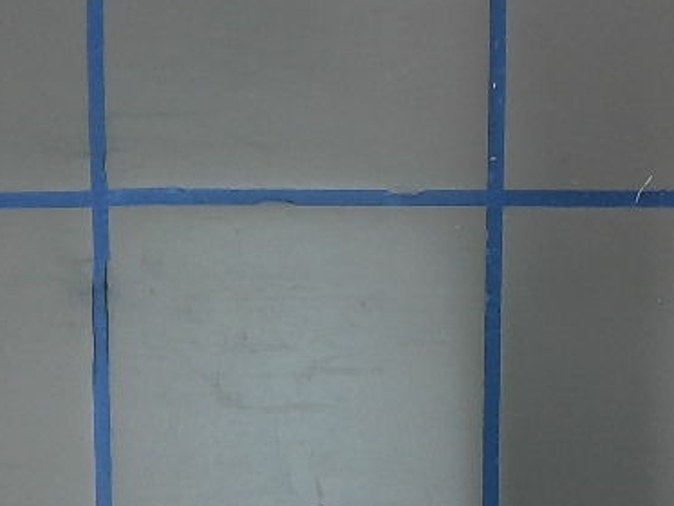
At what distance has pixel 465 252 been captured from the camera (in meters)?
0.50

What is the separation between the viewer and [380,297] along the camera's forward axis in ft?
1.66

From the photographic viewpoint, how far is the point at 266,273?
0.52 m

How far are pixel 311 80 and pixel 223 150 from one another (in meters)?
0.07

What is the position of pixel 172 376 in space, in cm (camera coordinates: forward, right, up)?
(52.5, -10.1, -7.7)

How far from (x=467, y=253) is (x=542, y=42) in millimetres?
133

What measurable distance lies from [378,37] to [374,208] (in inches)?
4.02

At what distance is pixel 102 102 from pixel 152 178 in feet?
0.18

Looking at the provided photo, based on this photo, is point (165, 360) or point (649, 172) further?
point (165, 360)

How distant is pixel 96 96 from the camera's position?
1.714 ft

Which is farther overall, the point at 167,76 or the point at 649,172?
the point at 167,76

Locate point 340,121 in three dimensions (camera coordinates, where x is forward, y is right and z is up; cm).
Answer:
(50.5, 0.2, 7.9)

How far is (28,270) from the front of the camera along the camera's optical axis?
53.3 centimetres

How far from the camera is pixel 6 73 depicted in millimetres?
528

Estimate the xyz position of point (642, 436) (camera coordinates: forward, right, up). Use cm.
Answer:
(49.1, 18.4, -11.1)

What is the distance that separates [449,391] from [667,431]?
0.13 m

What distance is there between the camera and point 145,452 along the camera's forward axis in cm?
52.9

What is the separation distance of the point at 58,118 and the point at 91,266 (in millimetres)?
92

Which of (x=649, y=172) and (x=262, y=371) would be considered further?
(x=262, y=371)

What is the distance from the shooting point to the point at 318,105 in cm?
50.6

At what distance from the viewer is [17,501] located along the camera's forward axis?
1.774ft
